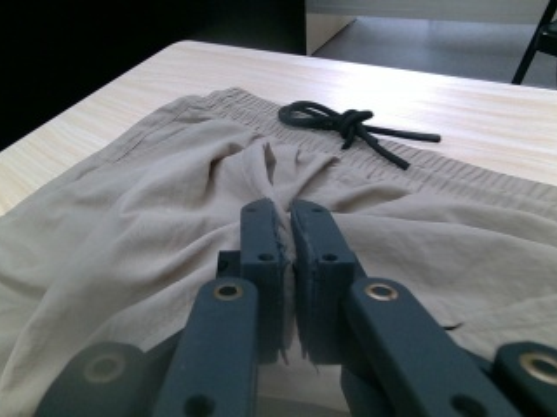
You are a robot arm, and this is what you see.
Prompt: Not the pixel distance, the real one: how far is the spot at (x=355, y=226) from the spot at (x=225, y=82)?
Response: About 29.5 cm

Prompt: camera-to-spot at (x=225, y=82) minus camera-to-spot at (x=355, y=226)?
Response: About 22.9 cm

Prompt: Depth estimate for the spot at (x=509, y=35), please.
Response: About 164.3 cm

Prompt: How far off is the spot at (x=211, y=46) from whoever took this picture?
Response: About 51.3 cm

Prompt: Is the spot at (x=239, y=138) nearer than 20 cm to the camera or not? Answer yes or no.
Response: No

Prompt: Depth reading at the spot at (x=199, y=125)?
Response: About 33.6 cm

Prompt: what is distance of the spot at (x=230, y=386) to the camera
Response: About 5.0 cm

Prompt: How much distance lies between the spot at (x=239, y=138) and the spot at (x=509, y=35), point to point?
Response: About 178.5 cm

